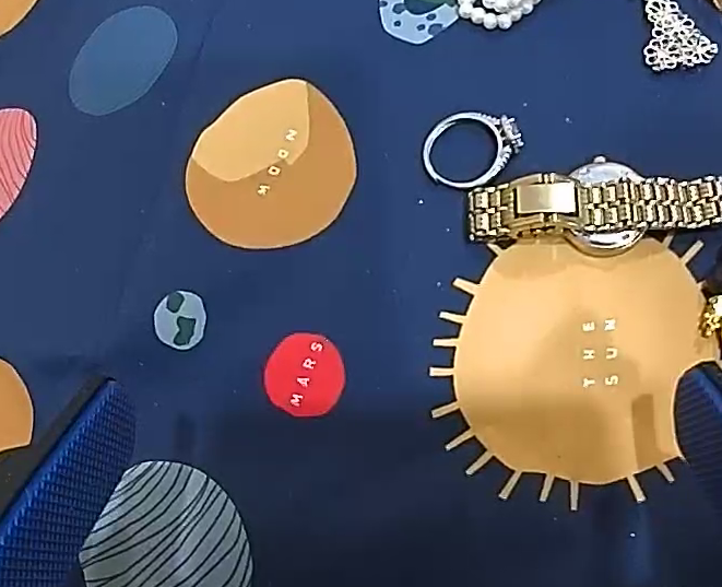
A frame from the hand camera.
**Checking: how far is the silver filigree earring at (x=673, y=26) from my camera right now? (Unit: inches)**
Around 6.1in.

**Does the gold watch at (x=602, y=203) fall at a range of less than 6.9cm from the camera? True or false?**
False.

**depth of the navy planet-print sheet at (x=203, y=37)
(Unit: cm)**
Around 19.0cm.

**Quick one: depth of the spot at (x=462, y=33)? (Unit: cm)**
Around 17.1cm.

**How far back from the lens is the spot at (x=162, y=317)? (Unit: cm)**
Around 16.5cm.

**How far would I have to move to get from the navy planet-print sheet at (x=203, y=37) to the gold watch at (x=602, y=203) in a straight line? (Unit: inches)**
Around 5.0in.

